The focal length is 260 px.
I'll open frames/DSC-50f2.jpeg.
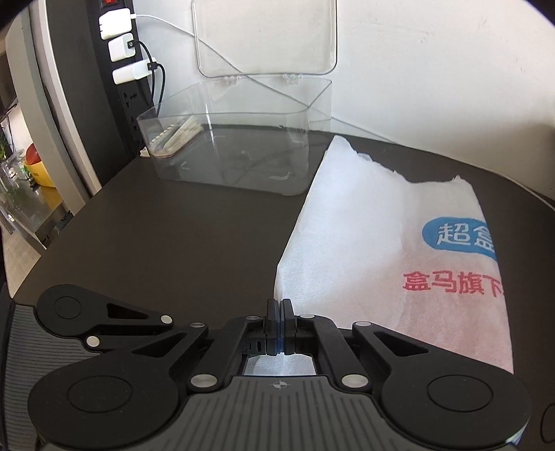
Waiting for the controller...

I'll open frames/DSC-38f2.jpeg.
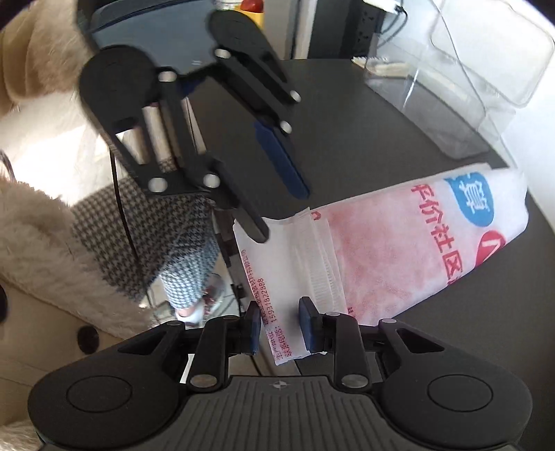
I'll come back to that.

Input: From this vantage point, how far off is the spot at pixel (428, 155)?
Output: 11.0 in
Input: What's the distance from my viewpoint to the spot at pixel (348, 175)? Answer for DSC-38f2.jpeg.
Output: 10.1 in
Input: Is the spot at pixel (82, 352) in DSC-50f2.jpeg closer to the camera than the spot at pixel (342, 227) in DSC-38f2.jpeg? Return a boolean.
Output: true
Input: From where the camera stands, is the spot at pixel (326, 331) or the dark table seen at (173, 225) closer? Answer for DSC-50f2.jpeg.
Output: the spot at pixel (326, 331)
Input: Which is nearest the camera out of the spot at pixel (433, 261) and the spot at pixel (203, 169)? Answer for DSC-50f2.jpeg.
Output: the spot at pixel (433, 261)
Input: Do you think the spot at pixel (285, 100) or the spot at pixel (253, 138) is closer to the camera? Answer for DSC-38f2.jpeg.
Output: the spot at pixel (285, 100)
